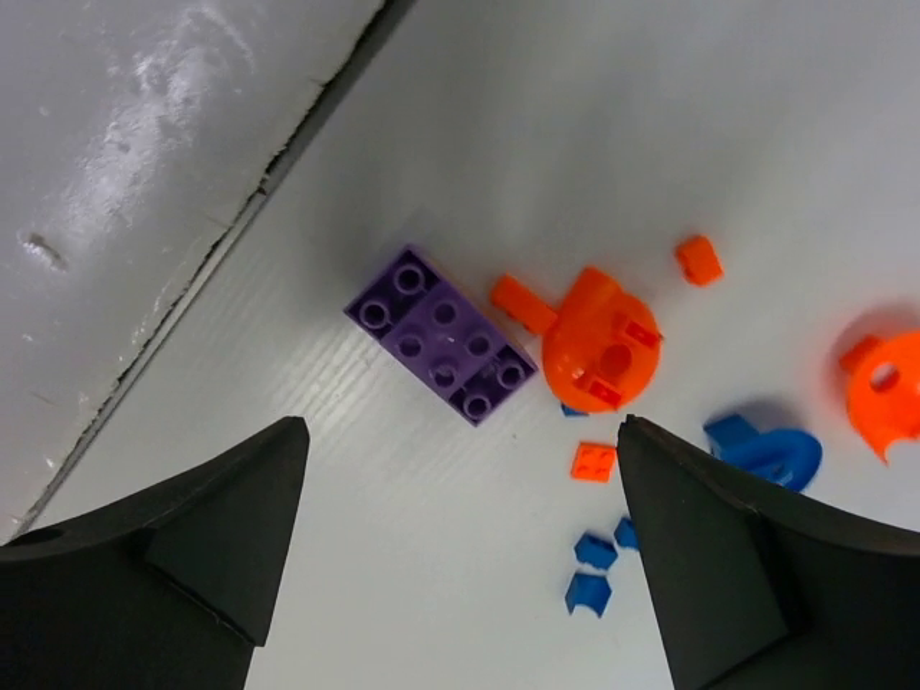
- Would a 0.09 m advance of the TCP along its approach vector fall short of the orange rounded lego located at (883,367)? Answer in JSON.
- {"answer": false}
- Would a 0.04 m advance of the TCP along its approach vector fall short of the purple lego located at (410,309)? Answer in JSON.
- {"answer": true}
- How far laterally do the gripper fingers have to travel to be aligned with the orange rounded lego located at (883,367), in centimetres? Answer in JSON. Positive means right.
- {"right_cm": 16.8}
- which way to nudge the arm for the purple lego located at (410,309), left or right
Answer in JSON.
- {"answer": "left"}
